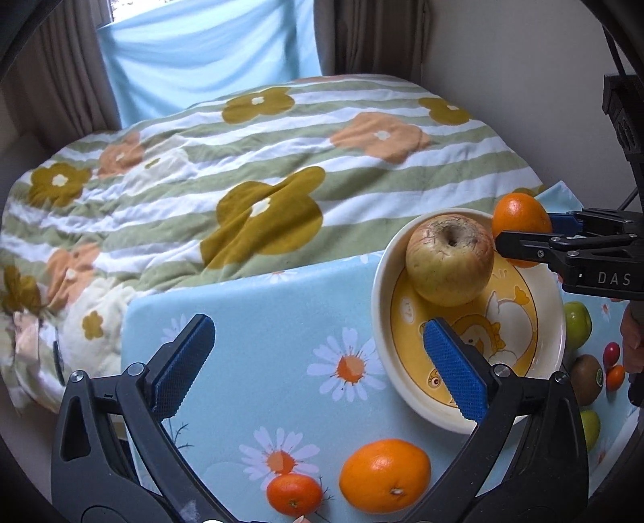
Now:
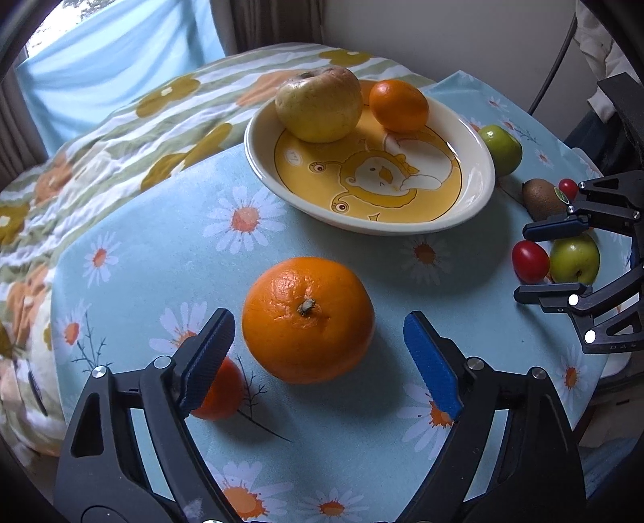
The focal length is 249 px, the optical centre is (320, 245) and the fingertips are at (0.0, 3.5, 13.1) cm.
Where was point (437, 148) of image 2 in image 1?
[527, 314]
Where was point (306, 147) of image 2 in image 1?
[421, 301]
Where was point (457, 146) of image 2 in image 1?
[542, 317]
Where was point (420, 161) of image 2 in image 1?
[509, 331]
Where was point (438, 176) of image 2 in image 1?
[517, 351]
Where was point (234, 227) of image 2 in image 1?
[339, 374]
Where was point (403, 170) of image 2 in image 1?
[493, 344]
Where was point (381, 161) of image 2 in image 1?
[479, 331]
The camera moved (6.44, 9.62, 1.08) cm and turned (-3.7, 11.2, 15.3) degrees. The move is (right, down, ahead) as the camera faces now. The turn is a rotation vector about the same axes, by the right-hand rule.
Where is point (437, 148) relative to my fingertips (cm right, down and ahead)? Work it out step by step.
Same point in image 1: (527, 314)
Lens distortion: too large to triangulate
Depth by eye ≈ 20.2 cm
Right of the camera ≈ 11.0 cm
Down from the camera ≈ -9.1 cm
From the fingertips = (right, down, depth) - fingertips = (11.0, -9.1, 20.2) - (0.0, 3.5, 13.1) = (11.0, -12.6, 7.1) cm
Between the fingers? no
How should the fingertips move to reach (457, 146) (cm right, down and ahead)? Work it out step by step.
Same point in image 1: (542, 317)
Lens distortion: too large to triangulate
Depth by eye ≈ 19.2 cm
Right of the camera ≈ 12.7 cm
Down from the camera ≈ -9.3 cm
From the fingertips = (right, down, depth) - fingertips = (12.7, -9.3, 19.2) - (0.0, 3.5, 13.1) = (12.7, -12.8, 6.1) cm
Between the fingers? no
